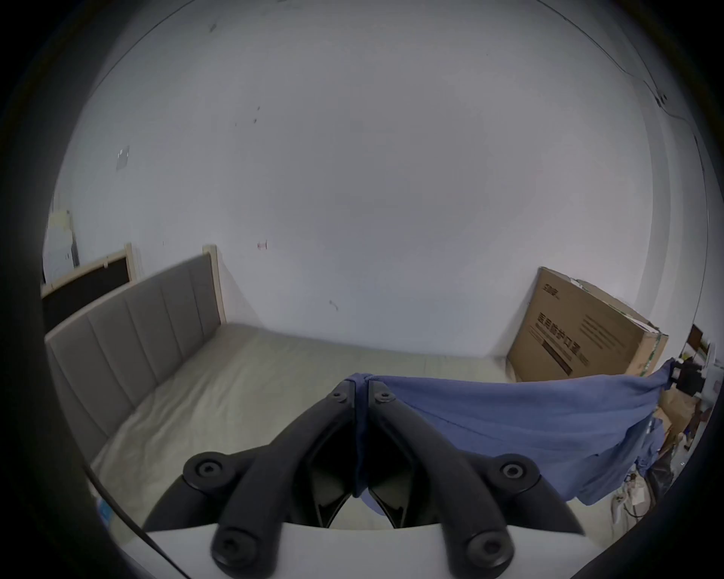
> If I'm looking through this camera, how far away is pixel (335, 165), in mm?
The camera is 709 mm from pixel (335, 165).
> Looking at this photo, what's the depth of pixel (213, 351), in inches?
About 29.3 in from the camera.
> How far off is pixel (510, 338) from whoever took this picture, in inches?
About 35.8 in.
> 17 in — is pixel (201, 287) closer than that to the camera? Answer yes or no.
no
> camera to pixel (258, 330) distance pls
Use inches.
About 37.6 in.
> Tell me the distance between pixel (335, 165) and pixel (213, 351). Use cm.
Looks like 90.3 cm.
